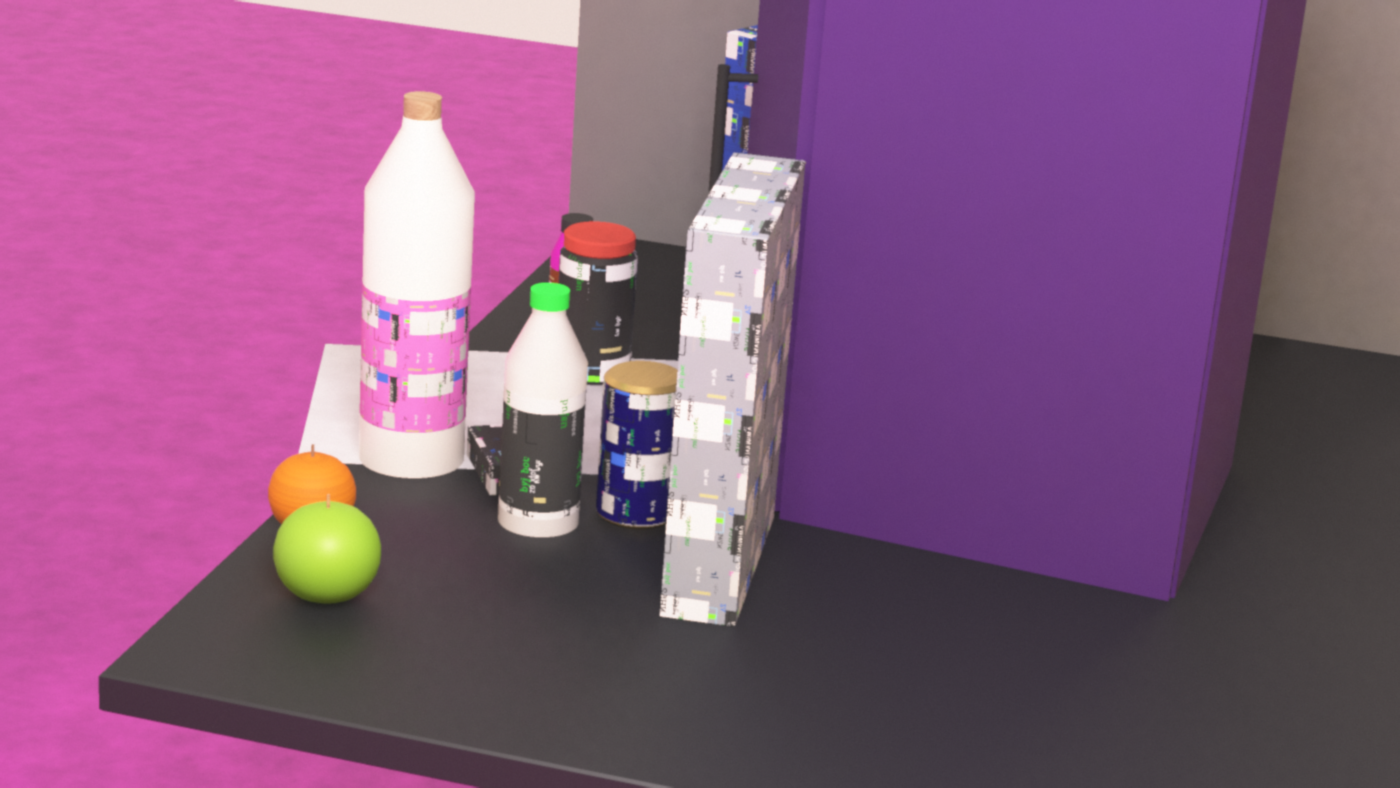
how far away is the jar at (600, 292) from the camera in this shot ~2.27 metres
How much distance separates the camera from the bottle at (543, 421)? ~1.96 metres
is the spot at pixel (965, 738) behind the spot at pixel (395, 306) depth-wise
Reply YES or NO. NO
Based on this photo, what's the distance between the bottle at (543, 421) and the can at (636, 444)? ~0.08 metres
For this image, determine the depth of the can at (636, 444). ~1.99 metres
